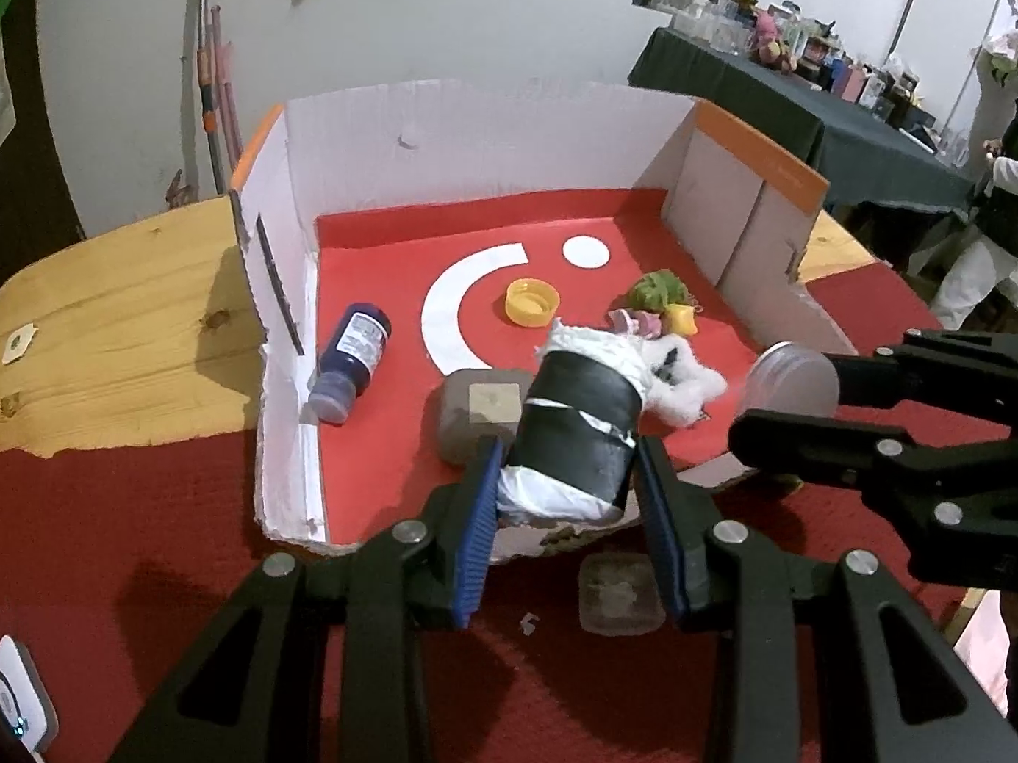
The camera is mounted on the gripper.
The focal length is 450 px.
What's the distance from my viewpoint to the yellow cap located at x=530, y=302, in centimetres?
Approximately 25.5 cm.
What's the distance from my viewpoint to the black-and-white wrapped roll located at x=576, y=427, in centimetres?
Approximately 11.1 cm.
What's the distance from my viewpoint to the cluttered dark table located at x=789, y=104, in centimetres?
Approximately 76.7 cm.
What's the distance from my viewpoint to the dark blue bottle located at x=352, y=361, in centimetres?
Approximately 18.5 cm.
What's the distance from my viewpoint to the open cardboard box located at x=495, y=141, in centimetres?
Approximately 26.1 cm.
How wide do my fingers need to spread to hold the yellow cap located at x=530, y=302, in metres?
Just about 0.030 m.
